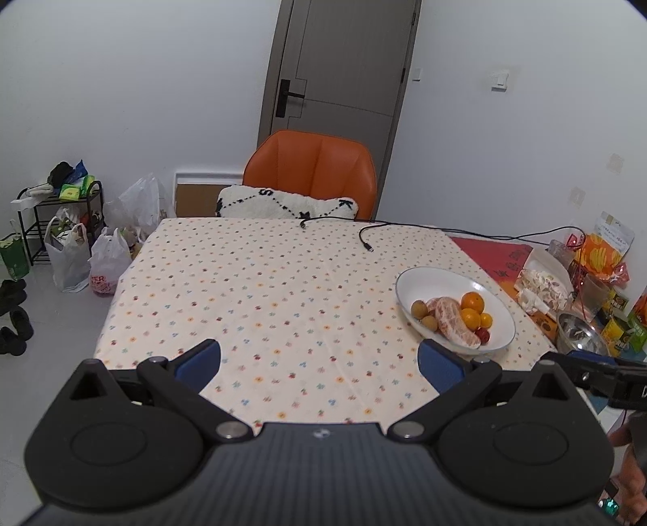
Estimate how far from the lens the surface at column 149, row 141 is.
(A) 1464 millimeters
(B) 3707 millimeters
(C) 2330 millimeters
A
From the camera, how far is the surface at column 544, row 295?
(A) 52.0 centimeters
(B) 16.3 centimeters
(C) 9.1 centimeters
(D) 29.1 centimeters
A
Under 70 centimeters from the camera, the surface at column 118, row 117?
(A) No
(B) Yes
A
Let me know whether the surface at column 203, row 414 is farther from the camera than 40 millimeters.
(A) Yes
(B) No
A
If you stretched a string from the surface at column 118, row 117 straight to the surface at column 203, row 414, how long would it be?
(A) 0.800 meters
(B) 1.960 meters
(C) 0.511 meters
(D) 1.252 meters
B
